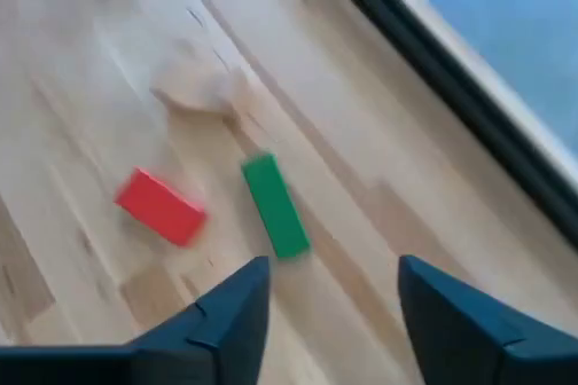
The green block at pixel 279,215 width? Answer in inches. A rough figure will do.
Probably around 1 in.
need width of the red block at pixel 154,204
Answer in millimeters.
About 30 mm, judging by the image.
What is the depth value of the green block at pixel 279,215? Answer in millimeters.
261 mm or so.
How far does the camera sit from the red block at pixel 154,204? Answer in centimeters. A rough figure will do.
It's roughly 27 cm from the lens.
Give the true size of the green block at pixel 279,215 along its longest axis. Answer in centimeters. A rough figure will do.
That's around 8 cm.
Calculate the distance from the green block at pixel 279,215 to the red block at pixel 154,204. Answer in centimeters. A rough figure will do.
Close to 9 cm.
